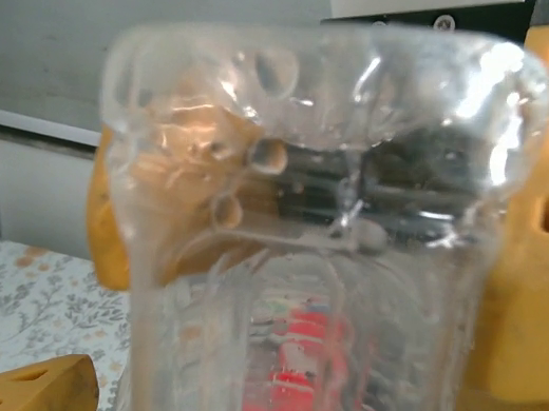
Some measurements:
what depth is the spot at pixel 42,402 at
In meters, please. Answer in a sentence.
From the viewpoint of this photo, the spot at pixel 42,402 is 0.07 m away.

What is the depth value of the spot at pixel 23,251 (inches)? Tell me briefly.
The spot at pixel 23,251 sits 29 in from the camera.

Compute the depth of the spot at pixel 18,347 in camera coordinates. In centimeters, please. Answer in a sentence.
The camera sees the spot at pixel 18,347 at a depth of 57 cm.

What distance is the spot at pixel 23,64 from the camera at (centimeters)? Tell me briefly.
The spot at pixel 23,64 sits 73 cm from the camera.

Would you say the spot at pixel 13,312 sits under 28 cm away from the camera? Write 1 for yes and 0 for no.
0

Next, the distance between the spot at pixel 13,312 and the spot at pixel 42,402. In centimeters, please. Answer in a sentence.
The distance of the spot at pixel 13,312 from the spot at pixel 42,402 is about 67 cm.

